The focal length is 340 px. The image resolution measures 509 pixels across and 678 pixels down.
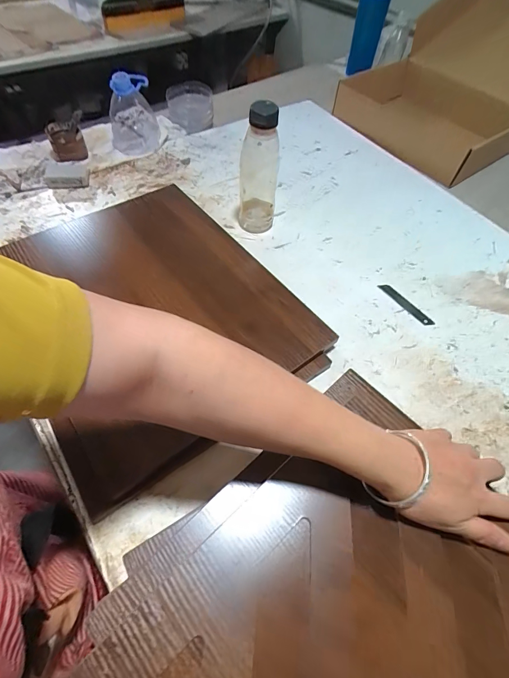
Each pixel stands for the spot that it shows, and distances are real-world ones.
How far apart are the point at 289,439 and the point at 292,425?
0.011 meters

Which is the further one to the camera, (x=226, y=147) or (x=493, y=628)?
(x=226, y=147)

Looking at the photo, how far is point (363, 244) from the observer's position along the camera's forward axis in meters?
0.615

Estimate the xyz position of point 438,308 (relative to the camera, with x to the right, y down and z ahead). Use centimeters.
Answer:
(29.5, -4.8, 55.2)

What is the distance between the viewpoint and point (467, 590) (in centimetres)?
27.7

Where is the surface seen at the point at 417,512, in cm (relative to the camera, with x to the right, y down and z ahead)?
(13.3, 14.2, 28.1)

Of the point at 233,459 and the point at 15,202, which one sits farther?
the point at 15,202

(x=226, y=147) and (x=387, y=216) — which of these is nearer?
(x=387, y=216)

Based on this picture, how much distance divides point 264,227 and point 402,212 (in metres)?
0.285

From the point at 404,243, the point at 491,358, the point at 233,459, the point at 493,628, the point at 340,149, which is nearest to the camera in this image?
the point at 493,628

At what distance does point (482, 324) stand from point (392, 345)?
160 millimetres

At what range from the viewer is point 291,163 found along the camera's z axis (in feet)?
2.585

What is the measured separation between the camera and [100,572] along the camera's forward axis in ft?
1.092

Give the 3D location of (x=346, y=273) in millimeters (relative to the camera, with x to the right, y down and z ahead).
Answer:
(157, -113, 588)

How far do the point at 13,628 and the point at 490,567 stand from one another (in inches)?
13.47

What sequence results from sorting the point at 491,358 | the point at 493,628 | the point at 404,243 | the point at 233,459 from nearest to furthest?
the point at 493,628
the point at 233,459
the point at 491,358
the point at 404,243

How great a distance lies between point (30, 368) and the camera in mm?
170

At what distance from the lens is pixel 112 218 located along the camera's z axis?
1.993 feet

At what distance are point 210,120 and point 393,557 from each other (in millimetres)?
1014

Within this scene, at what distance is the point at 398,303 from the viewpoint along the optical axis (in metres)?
0.550

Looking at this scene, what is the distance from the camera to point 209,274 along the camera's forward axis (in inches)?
20.64

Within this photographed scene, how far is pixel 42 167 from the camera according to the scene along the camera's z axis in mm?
718

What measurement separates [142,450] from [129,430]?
2.8cm
